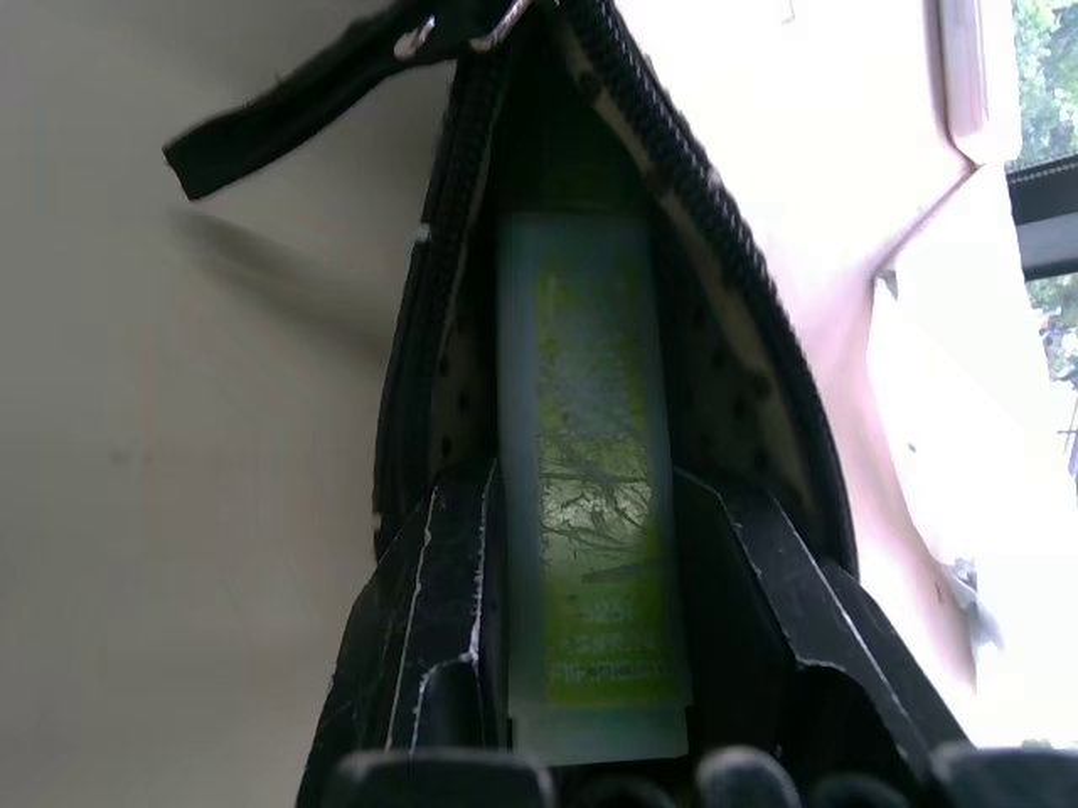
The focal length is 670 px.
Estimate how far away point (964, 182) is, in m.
0.428
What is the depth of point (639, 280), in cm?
9.3
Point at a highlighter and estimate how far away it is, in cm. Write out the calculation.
Location: (590, 505)
Opposite edges: (584, 214), (601, 757)
Size in the image = √((601 − 584)² + (757 − 214)²) = 543 px
Actual size ≈ 7.1 cm
Depth = focal length × actual size / size in the image = 670 × 7.1 / 543 = 8.8 cm
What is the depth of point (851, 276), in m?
0.297
